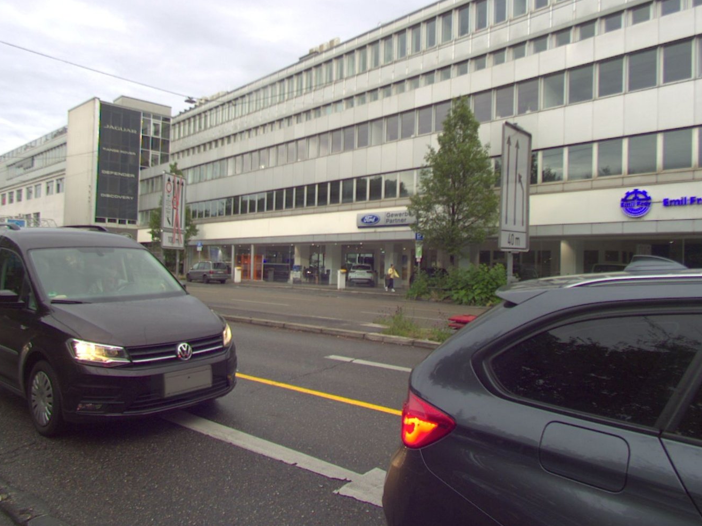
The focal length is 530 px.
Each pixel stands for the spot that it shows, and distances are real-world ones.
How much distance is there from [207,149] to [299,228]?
23365mm

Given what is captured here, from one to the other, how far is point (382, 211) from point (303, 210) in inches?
311

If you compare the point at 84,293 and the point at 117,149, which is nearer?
the point at 84,293

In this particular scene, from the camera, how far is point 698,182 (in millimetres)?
21761

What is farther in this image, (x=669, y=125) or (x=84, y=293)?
(x=669, y=125)

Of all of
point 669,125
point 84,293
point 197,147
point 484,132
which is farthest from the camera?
point 197,147

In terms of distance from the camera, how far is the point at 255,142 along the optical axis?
43.1 metres

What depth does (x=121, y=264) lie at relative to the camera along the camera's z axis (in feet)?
20.2

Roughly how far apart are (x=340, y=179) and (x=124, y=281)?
1199 inches

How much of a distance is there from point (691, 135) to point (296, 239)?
23859 millimetres

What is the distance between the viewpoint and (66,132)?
205 ft

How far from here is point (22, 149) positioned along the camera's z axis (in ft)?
242

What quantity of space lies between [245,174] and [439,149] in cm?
1992

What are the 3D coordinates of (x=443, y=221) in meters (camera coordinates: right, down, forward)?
(4.28, -1.89, 25.38)

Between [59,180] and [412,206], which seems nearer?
[412,206]

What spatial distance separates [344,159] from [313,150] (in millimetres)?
4594

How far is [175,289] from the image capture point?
18.1ft

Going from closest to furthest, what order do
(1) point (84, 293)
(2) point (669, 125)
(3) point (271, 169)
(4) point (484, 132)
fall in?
1. (1) point (84, 293)
2. (2) point (669, 125)
3. (4) point (484, 132)
4. (3) point (271, 169)

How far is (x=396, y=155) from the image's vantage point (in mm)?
32351

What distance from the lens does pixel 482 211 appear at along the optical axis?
24.4 meters

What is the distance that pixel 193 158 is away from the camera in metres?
50.5

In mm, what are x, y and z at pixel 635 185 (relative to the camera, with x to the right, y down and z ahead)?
(11792, -3141, 23269)

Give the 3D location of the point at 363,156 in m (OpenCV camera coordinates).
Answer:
(0.76, -6.69, 34.19)
